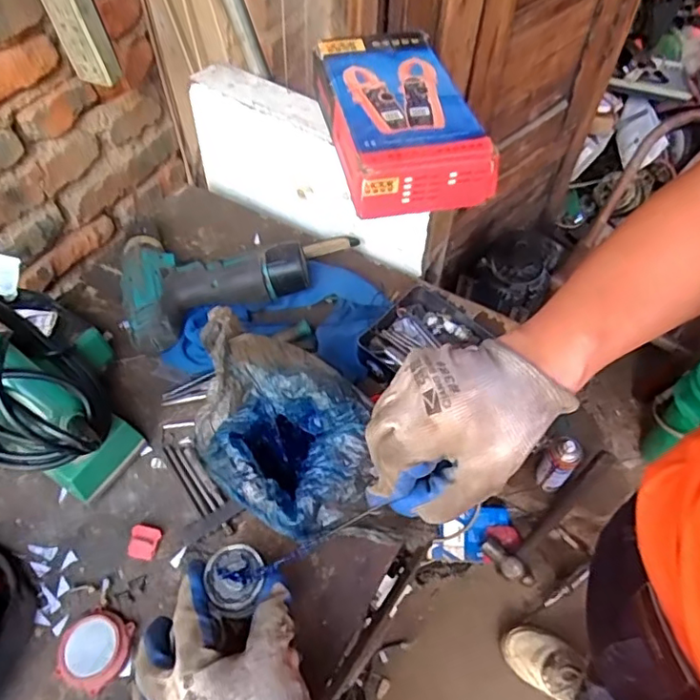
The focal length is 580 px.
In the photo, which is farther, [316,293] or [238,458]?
[316,293]

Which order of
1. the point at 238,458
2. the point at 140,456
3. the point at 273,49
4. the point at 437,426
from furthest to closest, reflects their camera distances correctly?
the point at 273,49
the point at 140,456
the point at 238,458
the point at 437,426

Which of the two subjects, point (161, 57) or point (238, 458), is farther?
point (161, 57)

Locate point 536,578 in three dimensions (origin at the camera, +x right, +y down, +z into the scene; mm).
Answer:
(432, 529, 1343)

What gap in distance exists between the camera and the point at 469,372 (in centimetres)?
34.4

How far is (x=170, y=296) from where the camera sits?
62.8 centimetres

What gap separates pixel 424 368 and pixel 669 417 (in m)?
1.090

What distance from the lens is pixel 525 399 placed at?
1.122 feet

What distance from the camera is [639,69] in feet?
4.323

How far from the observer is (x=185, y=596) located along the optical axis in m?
0.401

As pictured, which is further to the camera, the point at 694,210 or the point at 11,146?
the point at 11,146

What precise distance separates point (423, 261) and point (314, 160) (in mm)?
178

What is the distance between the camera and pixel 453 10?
31.62 inches

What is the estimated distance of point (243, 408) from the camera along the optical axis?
1.570ft

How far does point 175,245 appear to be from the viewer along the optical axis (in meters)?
0.728

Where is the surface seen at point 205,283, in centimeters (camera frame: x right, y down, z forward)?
(-15.9, -7.3, 63.7)

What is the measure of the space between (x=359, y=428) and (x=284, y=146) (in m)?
0.407

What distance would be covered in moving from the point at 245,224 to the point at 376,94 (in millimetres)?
237

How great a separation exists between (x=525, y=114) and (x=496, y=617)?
42.30 inches

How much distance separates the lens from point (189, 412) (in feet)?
1.931

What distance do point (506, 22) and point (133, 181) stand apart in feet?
2.065

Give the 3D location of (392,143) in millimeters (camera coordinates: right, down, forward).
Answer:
(41, -200, 562)

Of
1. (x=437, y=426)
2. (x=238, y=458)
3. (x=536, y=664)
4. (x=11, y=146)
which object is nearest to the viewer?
(x=437, y=426)
